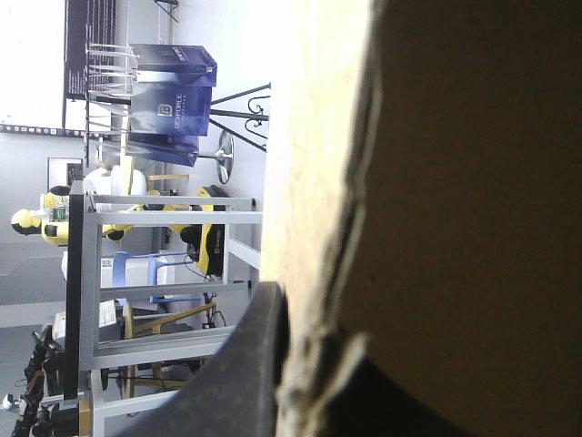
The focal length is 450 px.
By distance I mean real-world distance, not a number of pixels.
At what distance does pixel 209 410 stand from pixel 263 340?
2.3 centimetres

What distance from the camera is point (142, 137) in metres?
2.130

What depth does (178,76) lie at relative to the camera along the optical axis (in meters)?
2.055

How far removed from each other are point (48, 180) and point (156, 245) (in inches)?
48.44

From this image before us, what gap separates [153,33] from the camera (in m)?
4.387

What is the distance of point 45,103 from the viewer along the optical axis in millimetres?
4309

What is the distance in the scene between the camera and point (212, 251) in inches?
120.93

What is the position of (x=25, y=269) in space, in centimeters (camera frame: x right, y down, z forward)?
(-240.0, 66.8, 416.0)

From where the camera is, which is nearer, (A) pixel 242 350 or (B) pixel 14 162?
(A) pixel 242 350

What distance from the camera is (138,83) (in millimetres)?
2024

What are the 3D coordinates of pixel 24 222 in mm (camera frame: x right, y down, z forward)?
(-1921, 193, 3318)

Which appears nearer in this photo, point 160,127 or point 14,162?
point 160,127

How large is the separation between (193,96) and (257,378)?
2.134 metres

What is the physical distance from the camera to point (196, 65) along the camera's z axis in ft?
6.748

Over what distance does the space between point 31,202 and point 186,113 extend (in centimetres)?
295.5

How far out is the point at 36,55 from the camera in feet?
14.077

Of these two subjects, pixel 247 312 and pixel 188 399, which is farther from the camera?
pixel 247 312

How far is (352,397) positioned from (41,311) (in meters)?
4.660

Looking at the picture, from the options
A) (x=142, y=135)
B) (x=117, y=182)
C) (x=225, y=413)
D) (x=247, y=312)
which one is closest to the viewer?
(x=225, y=413)

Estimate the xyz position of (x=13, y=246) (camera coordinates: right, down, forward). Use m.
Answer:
(-2.578, 0.472, 4.276)

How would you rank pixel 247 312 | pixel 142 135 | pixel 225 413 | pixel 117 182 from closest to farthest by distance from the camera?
pixel 225 413 < pixel 247 312 < pixel 142 135 < pixel 117 182

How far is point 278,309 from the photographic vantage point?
9.9 cm
